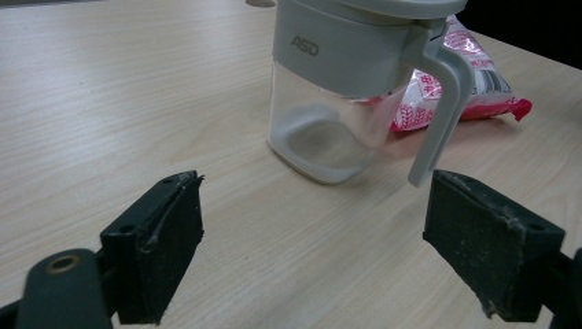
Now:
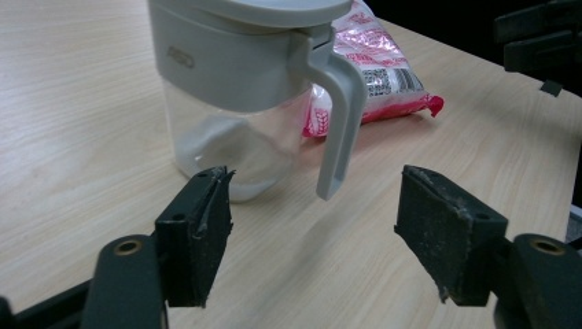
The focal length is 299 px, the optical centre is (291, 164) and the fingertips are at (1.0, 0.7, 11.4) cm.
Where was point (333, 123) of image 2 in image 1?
[440, 111]
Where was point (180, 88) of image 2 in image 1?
[296, 74]
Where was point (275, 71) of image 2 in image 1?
[390, 61]
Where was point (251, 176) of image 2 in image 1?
[340, 161]
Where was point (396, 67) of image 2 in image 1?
[482, 69]
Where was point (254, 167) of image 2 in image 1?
[342, 154]
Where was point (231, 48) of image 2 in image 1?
[356, 38]
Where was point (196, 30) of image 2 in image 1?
[328, 21]
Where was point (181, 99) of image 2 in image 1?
[293, 84]
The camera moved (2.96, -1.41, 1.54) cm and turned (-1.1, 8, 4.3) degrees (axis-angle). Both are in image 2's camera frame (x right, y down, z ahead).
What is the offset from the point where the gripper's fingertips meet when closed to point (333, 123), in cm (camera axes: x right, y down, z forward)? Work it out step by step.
In image 1: (440, 111)
Lens distortion: small
Corrected for the turn = (440, 111) rotated by (1.1, -8, -4.3) degrees = (387, 99)
Parallax in x = 387 - 333 = 54 px
Pixels from centre = 387 - 291 = 96 px
Depth = (focal length * move right - pixels from centre * move ahead) / parallax = (299 * 2.96 - 96 * 1.54) / 54 = (885.04 - 147.84) / 54 = 737.2 / 54 = 13.7 cm
Right of the camera = (x - centre x) * depth / focal length = (333 - 291) * 13.7 / 299 = 1.9 cm
Down from the camera = (y - centre y) * depth / focal length = (123 - 164) * 13.7 / 299 = -1.9 cm
Offset = (right, down, depth) - fingertips = (1.9, -1.9, 13.7) - (1.0, 0.7, 11.4) = (0.9, -2.6, 2.3) cm
Between the fingers? no
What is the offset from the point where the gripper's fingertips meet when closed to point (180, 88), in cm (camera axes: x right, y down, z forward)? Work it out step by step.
In image 1: (296, 74)
Lens distortion: small
Corrected for the turn = (296, 74) rotated by (1.1, -8, -4.3) degrees = (247, 68)
Parallax in x = 247 - 180 = 67 px
Pixels from centre = 247 - 291 = -44 px
Depth = (focal length * move right - pixels from centre * move ahead) / parallax = (299 * 2.96 - (-44) * 1.54) / 67 = (885.04 - (-67.76)) / 67 = 952.8 / 67 = 14.2 cm
Right of the camera = (x - centre x) * depth / focal length = (180 - 291) * 14.2 / 299 = -5.3 cm
Down from the camera = (y - centre y) * depth / focal length = (88 - 164) * 14.2 / 299 = -3.6 cm
Offset = (right, down, depth) - fingertips = (-5.3, -3.6, 14.2) - (1.0, 0.7, 11.4) = (-6.3, -4.3, 2.8) cm
Between the fingers? no
